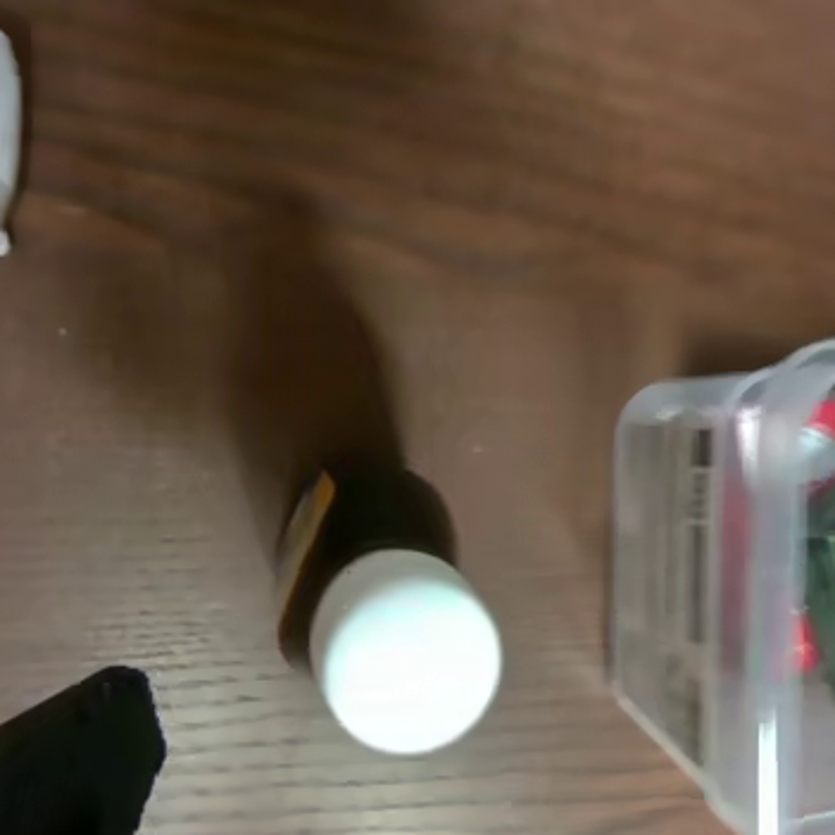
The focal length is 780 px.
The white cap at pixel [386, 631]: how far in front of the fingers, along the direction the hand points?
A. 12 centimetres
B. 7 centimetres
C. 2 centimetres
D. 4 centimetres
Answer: C
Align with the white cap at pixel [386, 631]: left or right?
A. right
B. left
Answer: B
